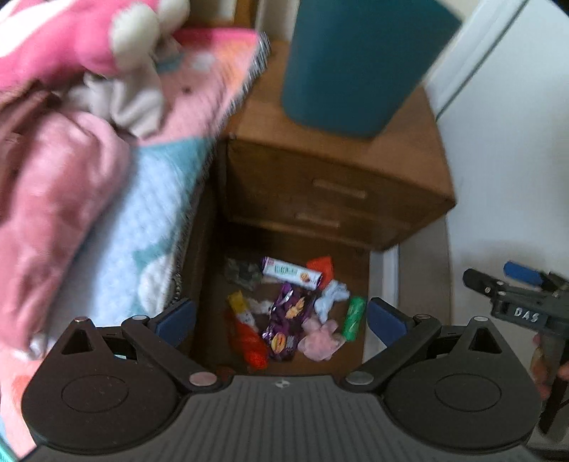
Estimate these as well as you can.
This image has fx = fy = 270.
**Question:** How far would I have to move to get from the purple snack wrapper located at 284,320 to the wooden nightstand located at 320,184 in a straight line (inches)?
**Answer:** 16.4 in

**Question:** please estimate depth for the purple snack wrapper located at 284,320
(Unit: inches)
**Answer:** 29.0 in

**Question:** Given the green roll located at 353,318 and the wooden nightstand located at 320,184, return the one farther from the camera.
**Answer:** The green roll

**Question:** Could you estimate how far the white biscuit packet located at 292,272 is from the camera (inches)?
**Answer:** 30.3 in

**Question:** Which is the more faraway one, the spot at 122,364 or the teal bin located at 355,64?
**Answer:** The teal bin located at 355,64

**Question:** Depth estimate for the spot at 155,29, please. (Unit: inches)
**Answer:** 10.3 in

